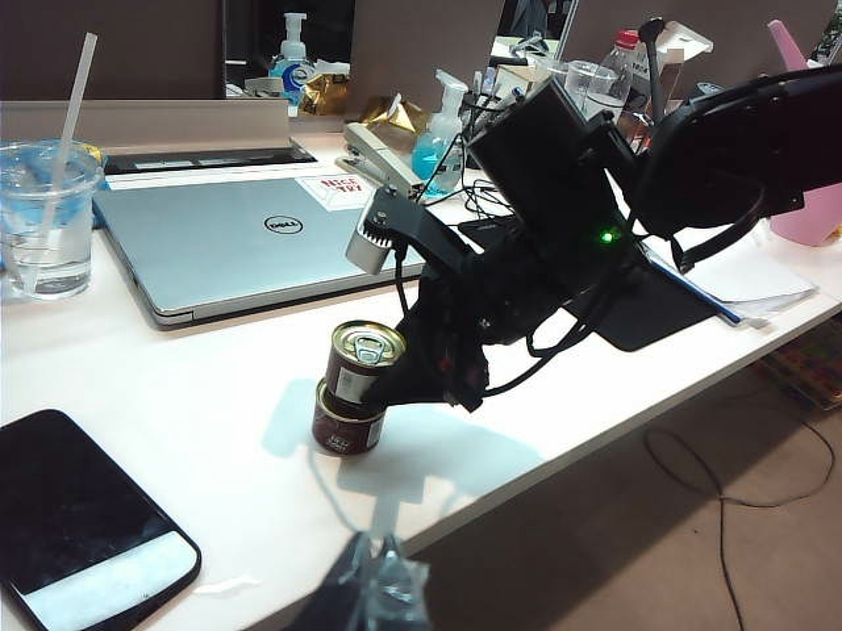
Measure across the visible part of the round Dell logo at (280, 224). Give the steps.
Real span ≈ 3.9 cm
Edge pixels: (265, 224), (301, 224)
Span in the image = 301 − 265 = 36 px
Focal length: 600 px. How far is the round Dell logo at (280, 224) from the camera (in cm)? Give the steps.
Depth = focal length × real span / span in the image = 600 × 3.9 / 36 = 65.0 cm
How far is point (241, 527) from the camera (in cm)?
37.4
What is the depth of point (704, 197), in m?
0.299
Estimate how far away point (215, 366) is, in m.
0.483
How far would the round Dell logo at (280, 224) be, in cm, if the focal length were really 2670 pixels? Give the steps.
Depth = focal length × real span / span in the image = 2670 × 3.9 / 36 = 289.2 cm
